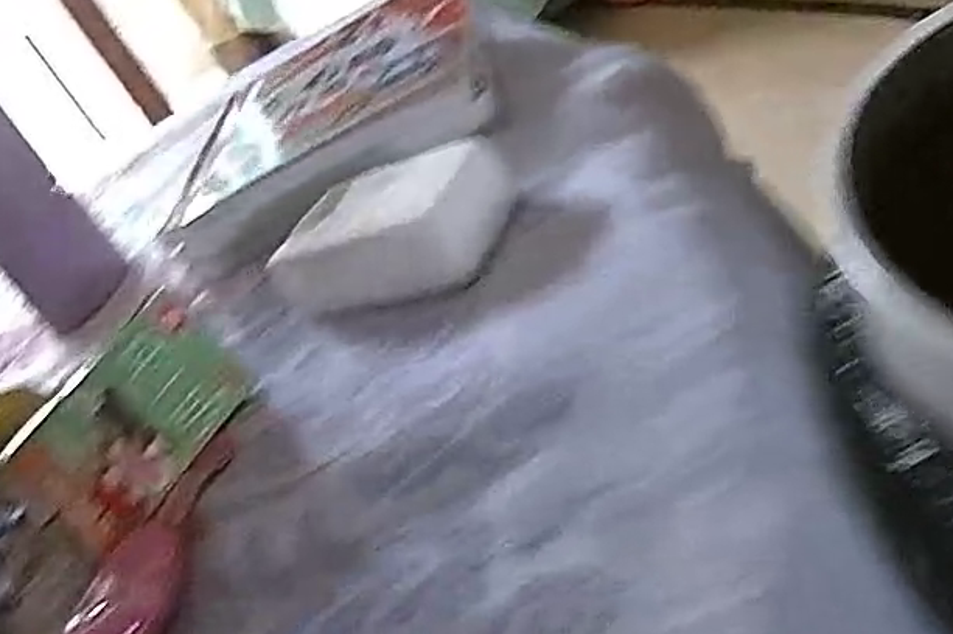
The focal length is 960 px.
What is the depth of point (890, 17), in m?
1.239
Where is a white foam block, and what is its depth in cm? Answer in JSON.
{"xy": [414, 227], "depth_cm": 27.1}
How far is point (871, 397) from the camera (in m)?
0.181
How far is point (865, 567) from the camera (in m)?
0.159
